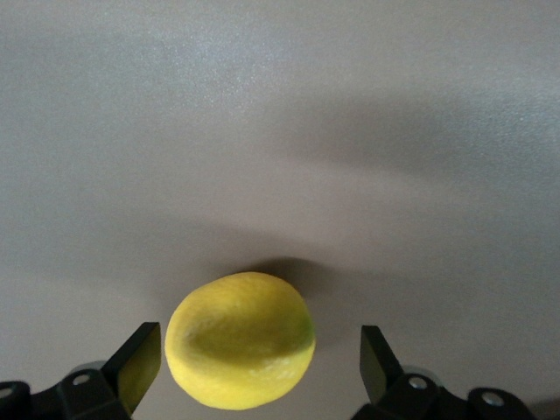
Which is more close to camera, the small oval yellow lemon at (241, 339) or the spot at (85, 307)?
=> the small oval yellow lemon at (241, 339)
Is the spot at (171, 277) farther from the camera than the spot at (267, 292)? Write 1 for yes and 0 for no.
=> 1
Which lies at the greater depth: the spot at (5, 269) or the spot at (288, 45)?
=> the spot at (5, 269)
Report the depth value at the spot at (294, 380).
=> approximately 156 millimeters
Estimate how far from the lens the spot at (200, 58) is.
=> approximately 163 millimeters
Distance of the spot at (5, 269) relative to the small oval yellow lemon at (241, 339)?
=> approximately 178 millimeters
